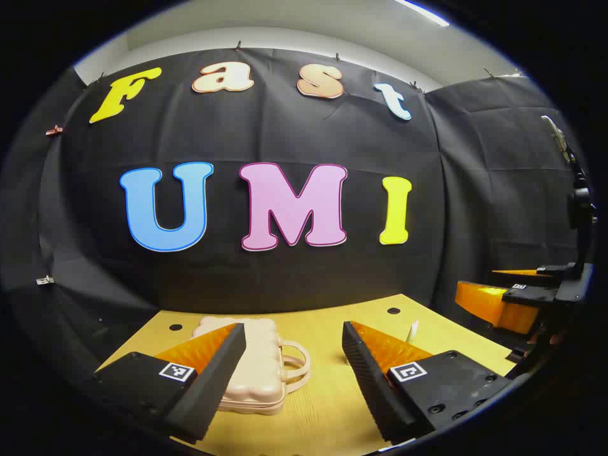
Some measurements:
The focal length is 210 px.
how far away is the surface at <434, 348> from the camera in this shot
Answer in mm. Digits only. Answer: 404
Check: the surface at <356, 149> nearer than 2000mm to camera? Answer yes or no. Answer: yes
how far away is the surface at <334, 184> from the camera in this shot
Answer in mm. Digits only. Answer: 664
The surface at <411, 217> — depth (mm)? Digits only. Answer: 770
